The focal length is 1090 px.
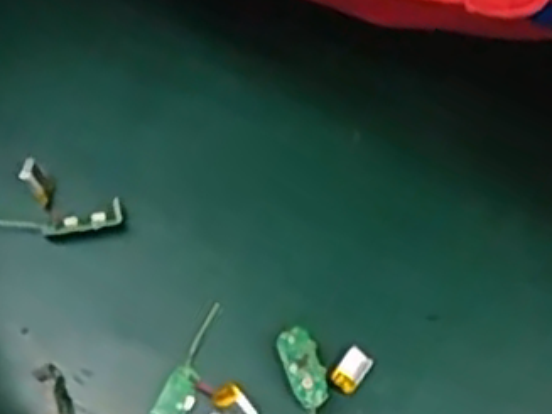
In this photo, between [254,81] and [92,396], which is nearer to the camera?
[92,396]

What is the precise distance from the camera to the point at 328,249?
0.389 m

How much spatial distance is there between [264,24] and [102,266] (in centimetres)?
11.2

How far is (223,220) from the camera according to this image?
392 mm

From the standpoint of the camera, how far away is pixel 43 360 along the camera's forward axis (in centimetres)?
37.7

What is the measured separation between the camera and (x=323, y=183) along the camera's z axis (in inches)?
15.68

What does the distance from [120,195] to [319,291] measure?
0.080m

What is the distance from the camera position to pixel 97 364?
376 mm

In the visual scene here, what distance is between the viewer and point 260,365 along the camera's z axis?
1.220 feet

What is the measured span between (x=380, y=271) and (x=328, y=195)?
34mm

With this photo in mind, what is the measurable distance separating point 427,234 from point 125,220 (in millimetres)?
109

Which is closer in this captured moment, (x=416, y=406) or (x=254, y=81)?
(x=416, y=406)

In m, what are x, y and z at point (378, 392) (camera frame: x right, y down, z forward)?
(0.035, 0.064, 0.370)

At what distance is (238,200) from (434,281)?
76mm

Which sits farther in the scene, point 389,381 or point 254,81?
point 254,81

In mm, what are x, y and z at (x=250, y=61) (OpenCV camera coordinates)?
(-10, -55, 414)

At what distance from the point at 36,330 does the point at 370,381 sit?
118 mm

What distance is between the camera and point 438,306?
15.12 inches

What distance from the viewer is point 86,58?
416mm

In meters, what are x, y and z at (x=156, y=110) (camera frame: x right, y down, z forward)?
(-0.045, -0.036, 0.408)

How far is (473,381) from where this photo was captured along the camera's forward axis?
0.375 meters
